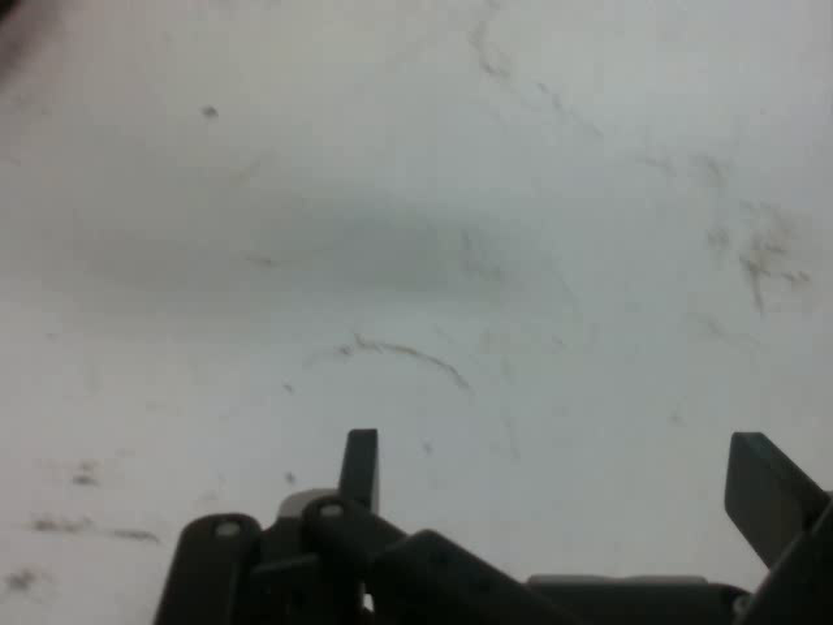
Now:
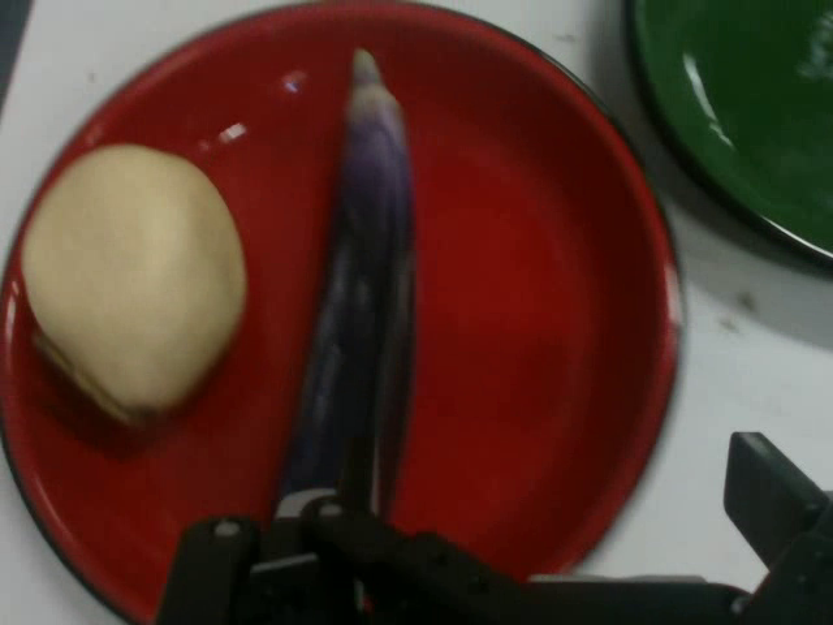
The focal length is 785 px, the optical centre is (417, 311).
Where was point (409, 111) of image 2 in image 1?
out of view
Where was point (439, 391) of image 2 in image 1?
out of view
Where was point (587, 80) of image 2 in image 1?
out of view
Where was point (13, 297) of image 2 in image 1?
out of view
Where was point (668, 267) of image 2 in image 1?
out of view
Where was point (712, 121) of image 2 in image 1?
out of view
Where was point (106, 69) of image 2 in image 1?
out of view
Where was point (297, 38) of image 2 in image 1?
out of view
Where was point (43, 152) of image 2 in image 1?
out of view
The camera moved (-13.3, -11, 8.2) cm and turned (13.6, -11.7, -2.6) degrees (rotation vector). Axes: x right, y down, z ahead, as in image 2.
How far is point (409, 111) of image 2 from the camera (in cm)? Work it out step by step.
Match in image 1: out of view, so can't triangulate
Depth by eye ≈ 32.0 cm
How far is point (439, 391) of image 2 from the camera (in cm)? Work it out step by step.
Match in image 1: out of view, so can't triangulate
Depth by eye ≈ 29.3 cm
